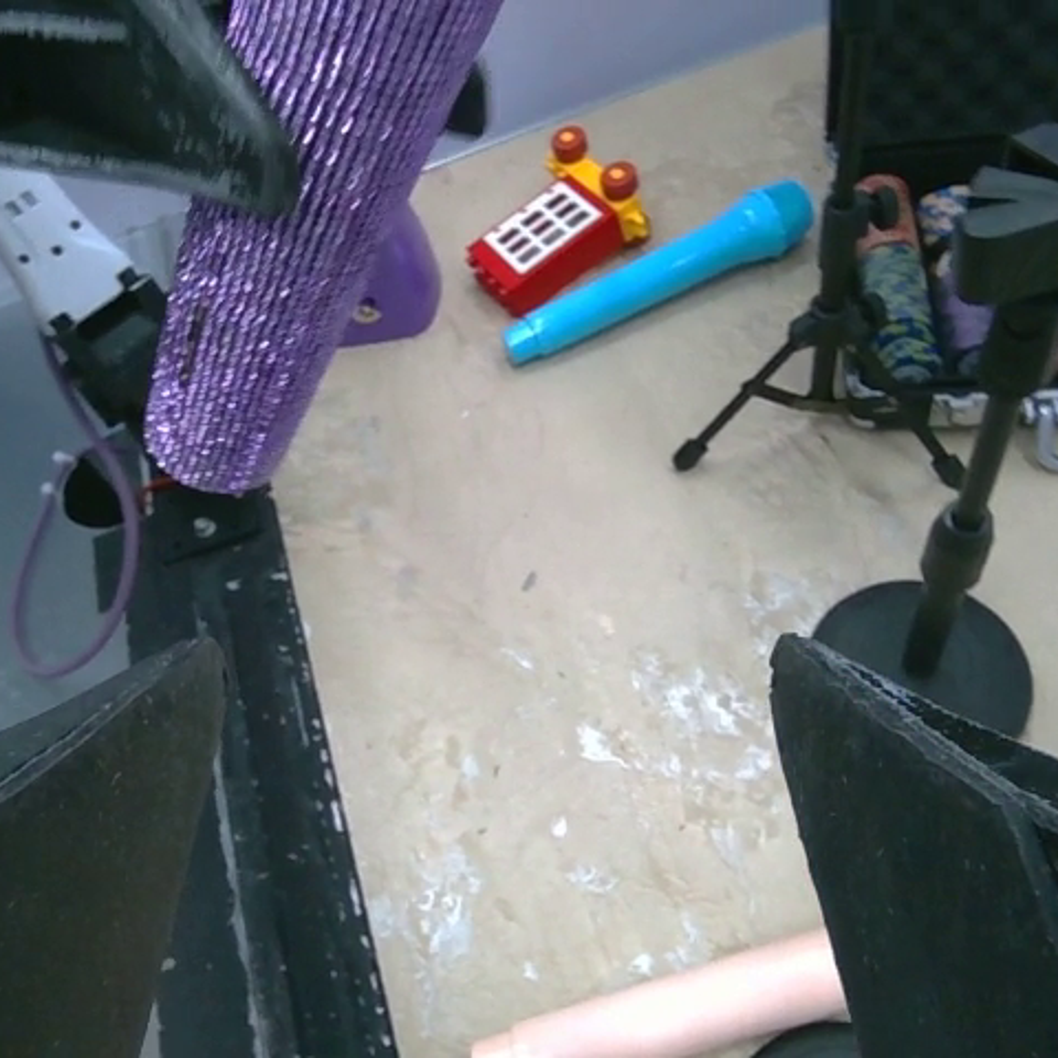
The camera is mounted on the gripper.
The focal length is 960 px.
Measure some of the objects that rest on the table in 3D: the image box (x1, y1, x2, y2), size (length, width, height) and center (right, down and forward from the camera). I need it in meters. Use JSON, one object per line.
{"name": "black tripod stand", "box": [672, 31, 963, 487], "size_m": [0.151, 0.146, 0.164], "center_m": [0.141, -0.090, 0.532]}

